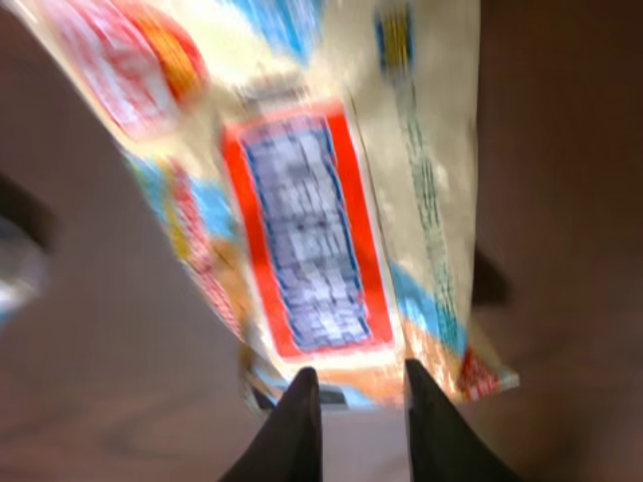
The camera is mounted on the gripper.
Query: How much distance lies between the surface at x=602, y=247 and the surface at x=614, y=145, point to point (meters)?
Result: approx. 0.053 m
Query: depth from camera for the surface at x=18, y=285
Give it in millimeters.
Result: approx. 174 mm
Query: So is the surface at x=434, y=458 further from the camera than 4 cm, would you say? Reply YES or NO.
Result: YES
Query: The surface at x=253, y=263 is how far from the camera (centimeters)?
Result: approx. 16.7 cm
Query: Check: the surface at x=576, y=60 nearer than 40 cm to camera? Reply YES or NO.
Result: YES
